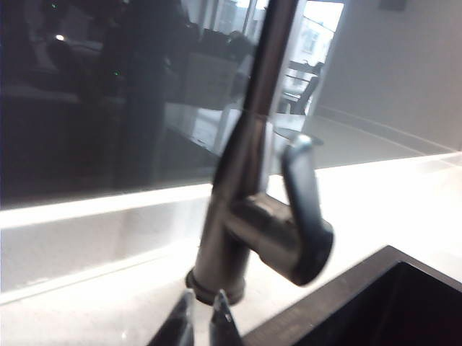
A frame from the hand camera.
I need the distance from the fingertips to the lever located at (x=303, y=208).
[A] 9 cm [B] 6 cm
[A] 9 cm
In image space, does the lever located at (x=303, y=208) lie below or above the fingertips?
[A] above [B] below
[A] above
